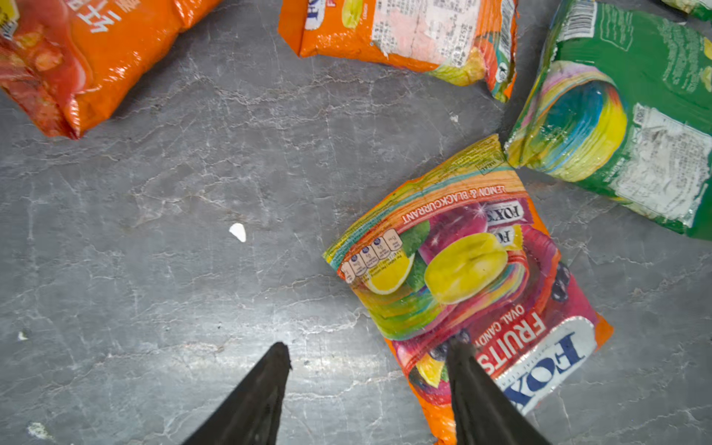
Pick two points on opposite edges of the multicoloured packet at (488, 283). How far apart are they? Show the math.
Real size ≈ 11.6 cm
Opposite edges: (388, 345), (554, 243)
Size in the image = sqrt((554 - 388)^2 + (345 - 243)^2) = 195 px
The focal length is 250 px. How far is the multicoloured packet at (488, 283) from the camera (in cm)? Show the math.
Distance from the camera = focal length * real size / size in the image = 250 * 11.6 / 195 = 14.9 cm
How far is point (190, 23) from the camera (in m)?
0.144
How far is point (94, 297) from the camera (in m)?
0.154
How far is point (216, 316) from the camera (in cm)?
15.9
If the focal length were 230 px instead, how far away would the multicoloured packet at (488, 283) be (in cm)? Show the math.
Distance from the camera = focal length * real size / size in the image = 230 * 11.6 / 195 = 13.7 cm
